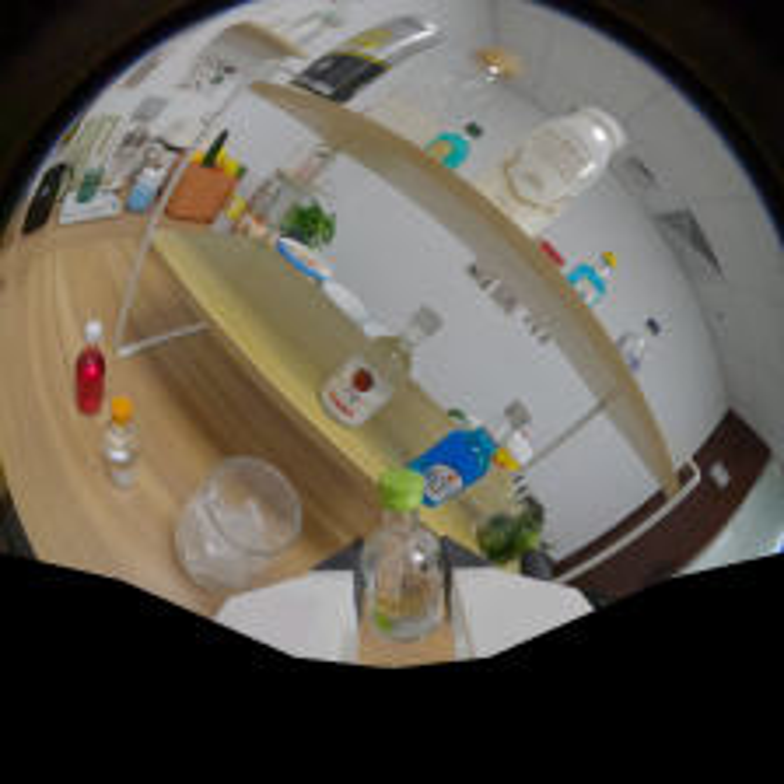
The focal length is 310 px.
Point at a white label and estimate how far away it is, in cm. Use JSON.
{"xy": [355, 390], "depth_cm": 19.7}
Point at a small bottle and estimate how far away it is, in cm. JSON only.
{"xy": [383, 365], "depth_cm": 18.9}
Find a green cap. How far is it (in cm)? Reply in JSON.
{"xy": [397, 488], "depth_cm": 9.8}
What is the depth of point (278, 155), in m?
0.968
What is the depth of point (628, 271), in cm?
149.2
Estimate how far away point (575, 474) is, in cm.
206.6
